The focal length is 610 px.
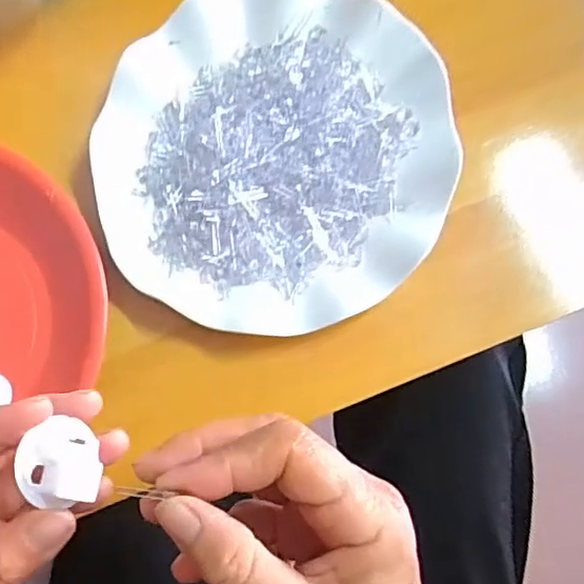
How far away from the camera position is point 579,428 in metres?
1.36

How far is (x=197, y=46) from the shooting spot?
35.5 centimetres

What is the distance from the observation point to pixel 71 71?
0.39 meters

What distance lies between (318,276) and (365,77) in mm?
106

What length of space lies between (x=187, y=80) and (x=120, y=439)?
0.709 feet

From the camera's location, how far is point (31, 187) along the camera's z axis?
32.0cm

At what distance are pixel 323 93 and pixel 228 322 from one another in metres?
0.13

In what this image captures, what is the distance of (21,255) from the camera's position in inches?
13.13

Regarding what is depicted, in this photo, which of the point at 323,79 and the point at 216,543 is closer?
the point at 216,543

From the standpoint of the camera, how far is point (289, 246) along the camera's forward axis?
33.1 centimetres

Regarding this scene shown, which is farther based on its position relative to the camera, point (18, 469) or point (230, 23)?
point (230, 23)

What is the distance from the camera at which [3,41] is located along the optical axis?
0.36m

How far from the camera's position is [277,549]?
8.95 inches

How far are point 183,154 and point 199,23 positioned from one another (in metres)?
0.07

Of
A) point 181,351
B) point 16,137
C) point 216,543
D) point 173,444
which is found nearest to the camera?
point 216,543

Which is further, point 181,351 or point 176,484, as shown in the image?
point 181,351

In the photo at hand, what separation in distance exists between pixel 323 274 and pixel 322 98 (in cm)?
8.9

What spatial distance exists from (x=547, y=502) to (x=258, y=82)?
1327mm

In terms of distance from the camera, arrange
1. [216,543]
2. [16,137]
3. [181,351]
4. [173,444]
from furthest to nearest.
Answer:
[16,137]
[181,351]
[173,444]
[216,543]

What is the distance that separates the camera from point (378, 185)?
34.3cm

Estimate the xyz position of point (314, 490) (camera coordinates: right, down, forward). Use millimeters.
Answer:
(7, 63, 189)

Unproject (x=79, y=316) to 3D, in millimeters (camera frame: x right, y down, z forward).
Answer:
(-114, 13, 315)

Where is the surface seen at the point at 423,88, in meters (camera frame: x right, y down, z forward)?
(0.063, -0.100, 0.352)
